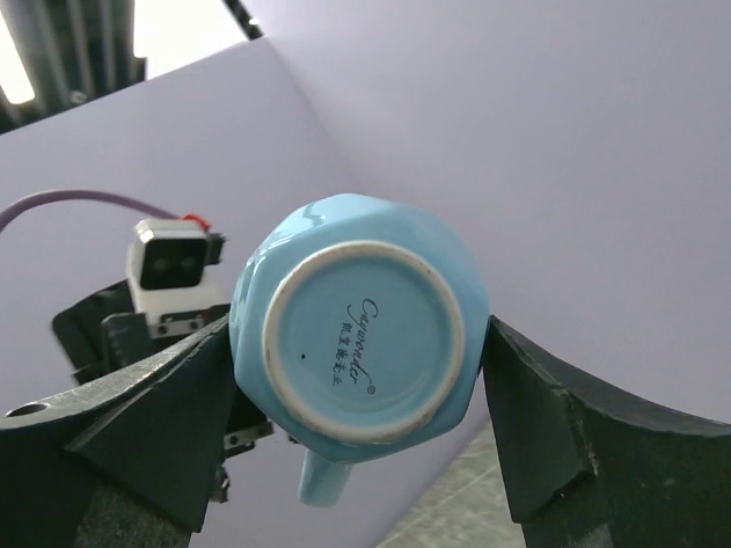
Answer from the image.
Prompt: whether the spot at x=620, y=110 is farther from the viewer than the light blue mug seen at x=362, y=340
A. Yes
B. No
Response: A

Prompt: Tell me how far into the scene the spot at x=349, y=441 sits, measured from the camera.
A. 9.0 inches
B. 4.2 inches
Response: B

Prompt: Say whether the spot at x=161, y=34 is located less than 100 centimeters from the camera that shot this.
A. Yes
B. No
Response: B

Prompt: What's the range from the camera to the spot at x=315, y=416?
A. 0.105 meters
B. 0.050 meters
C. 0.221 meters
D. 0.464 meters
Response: A

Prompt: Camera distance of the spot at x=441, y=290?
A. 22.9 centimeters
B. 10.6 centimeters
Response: B

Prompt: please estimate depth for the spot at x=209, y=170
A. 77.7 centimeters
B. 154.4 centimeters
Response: A

